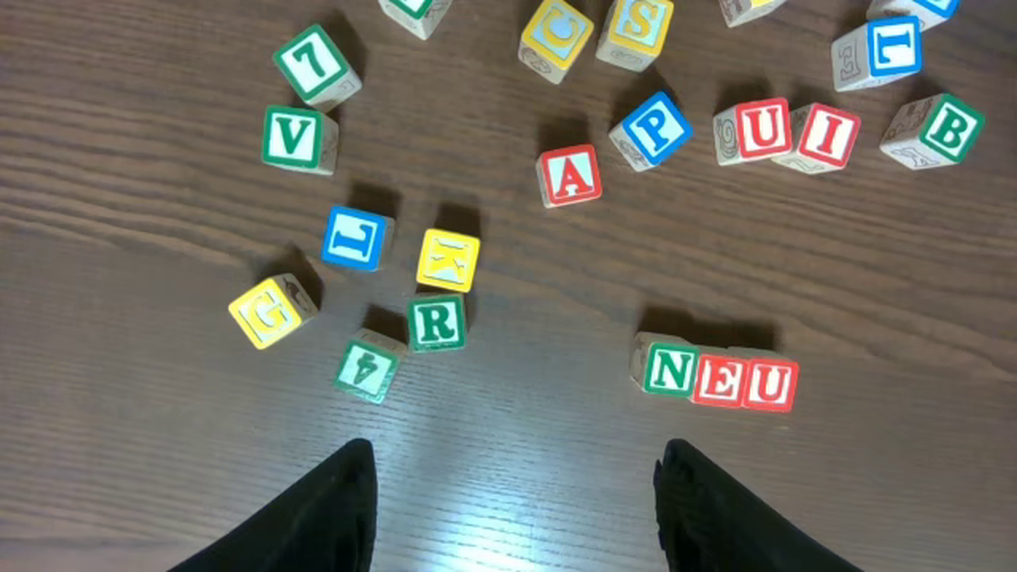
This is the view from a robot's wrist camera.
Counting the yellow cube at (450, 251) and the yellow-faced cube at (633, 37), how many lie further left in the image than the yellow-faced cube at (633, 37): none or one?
One

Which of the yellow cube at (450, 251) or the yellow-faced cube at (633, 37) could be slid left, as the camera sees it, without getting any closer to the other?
The yellow cube

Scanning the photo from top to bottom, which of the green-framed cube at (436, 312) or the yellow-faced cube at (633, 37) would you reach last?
The green-framed cube

